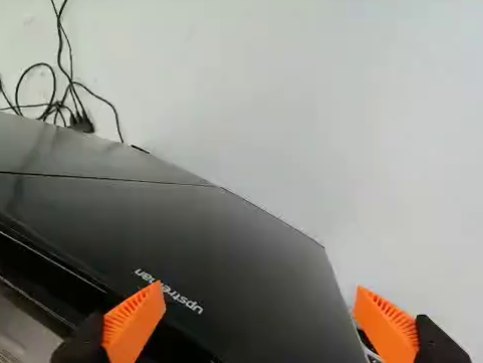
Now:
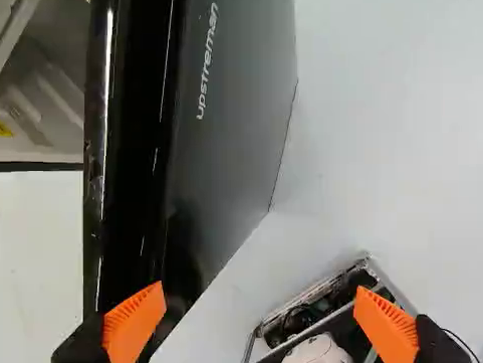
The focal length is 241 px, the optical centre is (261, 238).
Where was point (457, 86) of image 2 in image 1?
[354, 143]
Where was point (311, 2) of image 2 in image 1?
[211, 131]
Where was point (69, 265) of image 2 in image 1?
out of view
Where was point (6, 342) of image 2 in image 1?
out of view
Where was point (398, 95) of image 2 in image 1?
[308, 169]
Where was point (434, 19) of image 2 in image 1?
[309, 102]
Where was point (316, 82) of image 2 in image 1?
[240, 185]
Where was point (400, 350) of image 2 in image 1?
on the gripper
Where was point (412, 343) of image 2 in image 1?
on the gripper
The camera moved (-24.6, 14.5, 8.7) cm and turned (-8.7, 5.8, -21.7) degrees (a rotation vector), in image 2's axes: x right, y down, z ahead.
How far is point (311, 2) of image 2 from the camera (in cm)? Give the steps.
Same point in image 1: (211, 131)
Lens distortion: too large to triangulate
Depth ≈ 74.0 cm
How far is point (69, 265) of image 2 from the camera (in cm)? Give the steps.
Same point in image 1: out of view, so can't triangulate
Depth ≈ 114.4 cm
